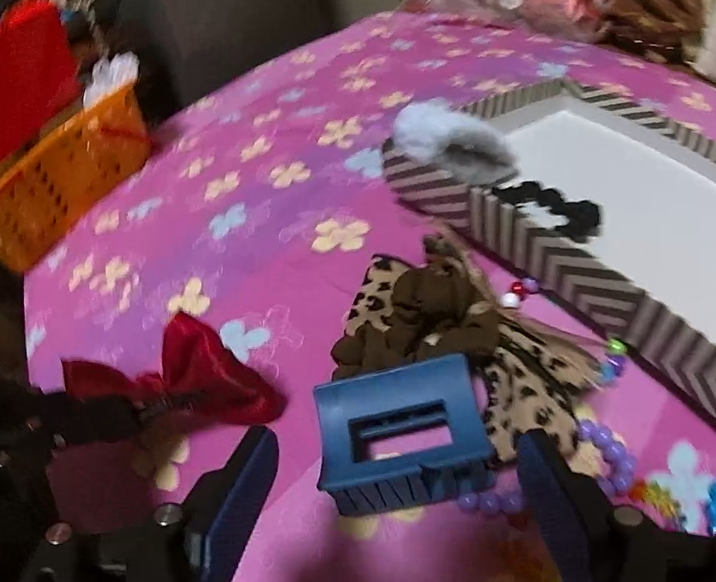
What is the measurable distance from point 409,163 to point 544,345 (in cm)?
13.7

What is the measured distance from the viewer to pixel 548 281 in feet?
0.610

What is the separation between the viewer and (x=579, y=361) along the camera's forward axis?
0.142m

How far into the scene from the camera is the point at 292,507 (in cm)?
15.8

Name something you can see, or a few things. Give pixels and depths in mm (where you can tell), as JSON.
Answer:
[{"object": "box", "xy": [677, 298], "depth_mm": 175}, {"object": "black hair tie", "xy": [552, 205]}, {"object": "leopard scrunchie", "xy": [452, 324], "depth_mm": 176}]

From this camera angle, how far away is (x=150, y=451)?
19.2 centimetres

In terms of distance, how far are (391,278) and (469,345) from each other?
0.200 ft

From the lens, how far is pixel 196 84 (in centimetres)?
107.0

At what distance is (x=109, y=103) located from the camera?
1.313 feet

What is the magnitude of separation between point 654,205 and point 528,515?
0.228 meters

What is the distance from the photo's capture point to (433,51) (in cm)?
54.2

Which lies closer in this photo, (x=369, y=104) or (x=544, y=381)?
(x=544, y=381)

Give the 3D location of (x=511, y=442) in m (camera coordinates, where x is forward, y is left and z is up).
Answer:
(0.134, -0.056, -0.055)

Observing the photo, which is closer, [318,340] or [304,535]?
[304,535]

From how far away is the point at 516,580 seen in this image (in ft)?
0.380

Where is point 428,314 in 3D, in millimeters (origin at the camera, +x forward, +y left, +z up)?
(176, -31, -10)

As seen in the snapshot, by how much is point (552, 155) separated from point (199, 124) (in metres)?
0.485

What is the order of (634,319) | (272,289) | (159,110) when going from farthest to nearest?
(159,110)
(272,289)
(634,319)
